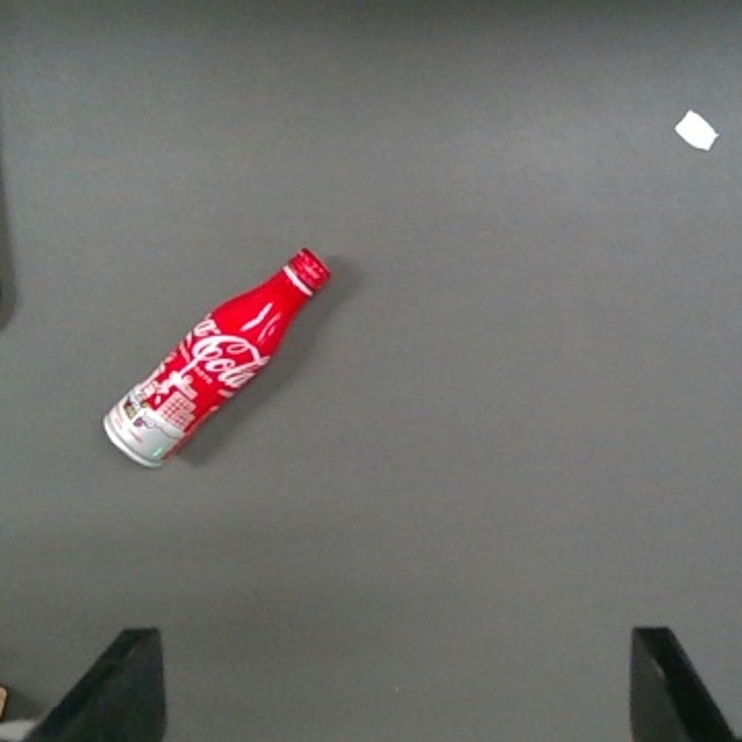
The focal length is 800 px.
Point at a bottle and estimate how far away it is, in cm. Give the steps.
Position in the image: (233, 343)
Opposite edges: (123, 450), (319, 258)
Apparent size = sqrt((319 - 123)^2 + (450 - 258)^2) = 274 px
Physical size ≈ 18.4 cm
Distance = focal length * physical size / apparent size = 800 * 18.4 / 274 = 53.7 cm
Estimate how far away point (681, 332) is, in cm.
59.2
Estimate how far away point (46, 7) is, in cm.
56.3
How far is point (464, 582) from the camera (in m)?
0.61
